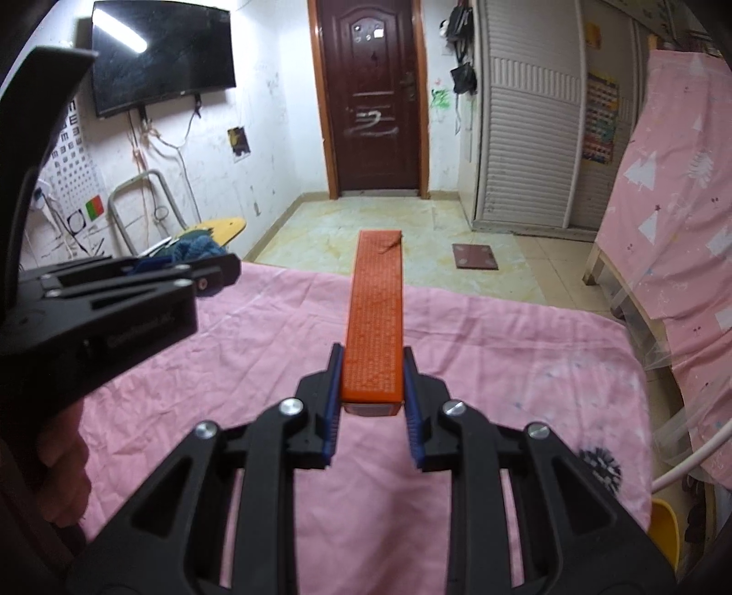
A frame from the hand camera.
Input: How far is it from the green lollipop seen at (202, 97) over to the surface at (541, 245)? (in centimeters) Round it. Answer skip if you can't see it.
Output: skip
Input: Is a long orange box in the frame? Write 1 for yes and 0 for no.
Output: 1
Input: is the surface at (535, 437) more distant from the lens than the surface at (449, 143)
Write 1 for yes and 0 for no.
Output: 0
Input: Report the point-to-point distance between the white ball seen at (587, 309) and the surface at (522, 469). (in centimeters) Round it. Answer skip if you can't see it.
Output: skip
